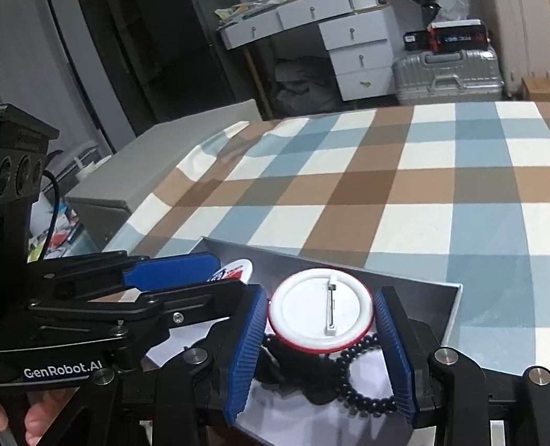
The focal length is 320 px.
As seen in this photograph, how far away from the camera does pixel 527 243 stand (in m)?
0.186

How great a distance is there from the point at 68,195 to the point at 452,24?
1.435 meters

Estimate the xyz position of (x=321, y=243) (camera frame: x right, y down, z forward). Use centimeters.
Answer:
(4.1, 1.8, 28.3)

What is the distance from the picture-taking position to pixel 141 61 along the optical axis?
2158mm

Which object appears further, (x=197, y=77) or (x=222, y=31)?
(x=197, y=77)

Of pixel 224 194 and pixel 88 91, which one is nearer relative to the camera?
pixel 224 194

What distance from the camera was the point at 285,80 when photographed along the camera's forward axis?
6.093 ft

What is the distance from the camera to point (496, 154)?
28.2 cm

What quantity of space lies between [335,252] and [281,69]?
74.21 inches

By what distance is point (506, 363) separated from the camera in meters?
0.134

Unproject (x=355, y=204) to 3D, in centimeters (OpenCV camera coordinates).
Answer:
(7.9, -1.8, 30.9)

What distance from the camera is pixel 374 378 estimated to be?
0.166 metres

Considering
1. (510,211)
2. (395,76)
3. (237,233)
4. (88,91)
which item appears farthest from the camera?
(88,91)

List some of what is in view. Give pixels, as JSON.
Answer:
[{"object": "black bead bracelet", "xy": [366, 381]}]

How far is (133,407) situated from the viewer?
0.066 meters

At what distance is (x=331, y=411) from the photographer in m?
0.160

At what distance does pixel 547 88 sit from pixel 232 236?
1.356 metres

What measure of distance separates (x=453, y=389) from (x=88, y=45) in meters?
3.218
